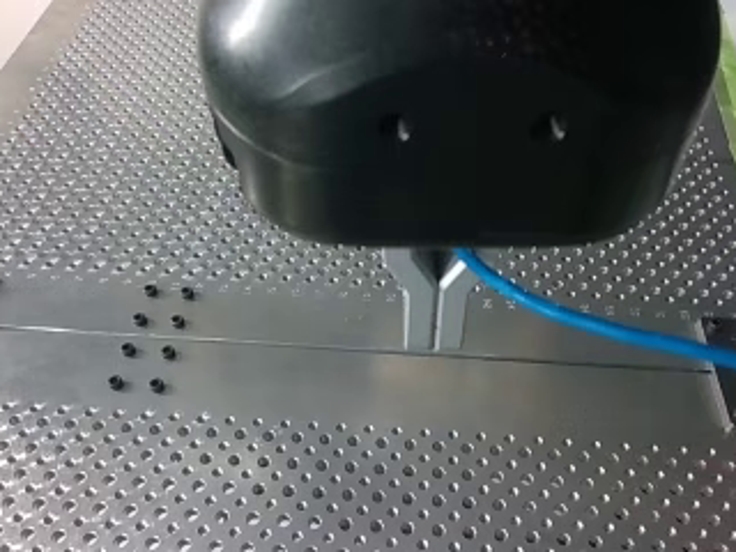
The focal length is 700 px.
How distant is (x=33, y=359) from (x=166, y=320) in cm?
10.0

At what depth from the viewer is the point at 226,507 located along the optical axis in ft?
1.494

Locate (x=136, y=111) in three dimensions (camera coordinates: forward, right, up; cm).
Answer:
(74.9, -24.3, 17.3)

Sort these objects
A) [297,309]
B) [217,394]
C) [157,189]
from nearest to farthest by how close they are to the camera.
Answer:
[217,394]
[297,309]
[157,189]

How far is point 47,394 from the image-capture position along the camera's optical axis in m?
0.514

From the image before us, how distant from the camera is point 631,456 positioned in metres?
0.481

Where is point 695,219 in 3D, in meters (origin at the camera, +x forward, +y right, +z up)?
(0.642, 0.302, 0.052)

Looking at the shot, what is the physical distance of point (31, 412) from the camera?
1.652ft

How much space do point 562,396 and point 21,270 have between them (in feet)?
1.483

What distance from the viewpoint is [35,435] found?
0.491 metres

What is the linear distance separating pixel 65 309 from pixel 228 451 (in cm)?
19.4

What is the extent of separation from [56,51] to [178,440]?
0.550 metres

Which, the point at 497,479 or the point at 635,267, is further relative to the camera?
the point at 635,267

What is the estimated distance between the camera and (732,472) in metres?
0.472

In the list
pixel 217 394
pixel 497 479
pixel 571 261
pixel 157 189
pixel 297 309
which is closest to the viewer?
pixel 497 479

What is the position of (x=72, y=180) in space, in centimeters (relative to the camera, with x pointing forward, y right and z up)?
(67.4, -28.0, 9.0)

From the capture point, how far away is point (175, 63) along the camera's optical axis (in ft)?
2.659

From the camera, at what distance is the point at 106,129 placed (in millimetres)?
726

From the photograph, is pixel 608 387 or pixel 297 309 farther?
pixel 297 309

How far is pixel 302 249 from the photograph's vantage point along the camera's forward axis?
0.615 metres

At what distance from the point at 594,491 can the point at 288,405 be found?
0.722ft

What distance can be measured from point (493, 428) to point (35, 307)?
0.373 m

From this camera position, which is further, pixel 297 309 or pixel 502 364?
pixel 297 309
